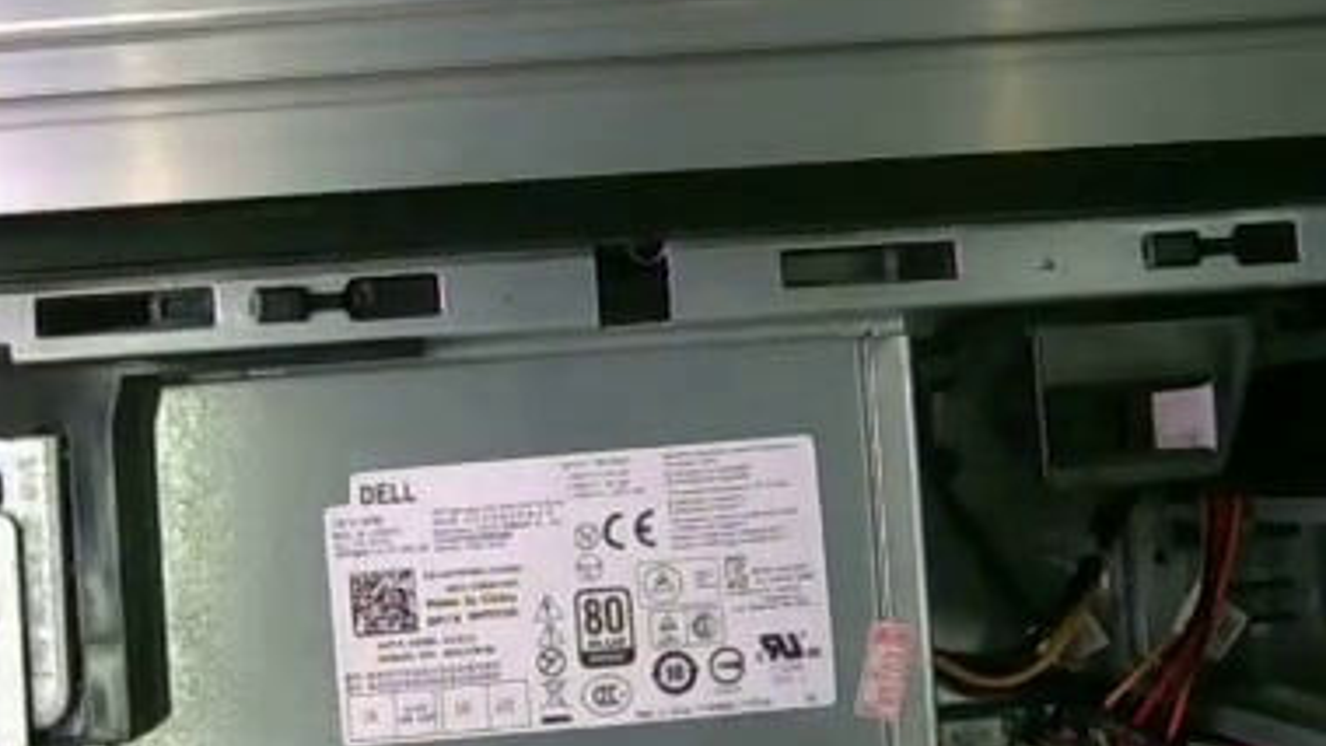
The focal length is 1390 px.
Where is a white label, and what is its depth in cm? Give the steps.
Position in the image: (631, 586)
Endpoints: (335, 611), (823, 571)
Size in the image = sqrt((823 - 335)^2 + (611 - 571)^2) = 490 px
Physical size ≈ 7.6 cm
Distance from the camera = focal length * physical size / size in the image = 1390 * 7.6 / 490 = 21.6 cm
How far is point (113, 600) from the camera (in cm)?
20.5
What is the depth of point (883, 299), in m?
0.209
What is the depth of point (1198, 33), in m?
0.376
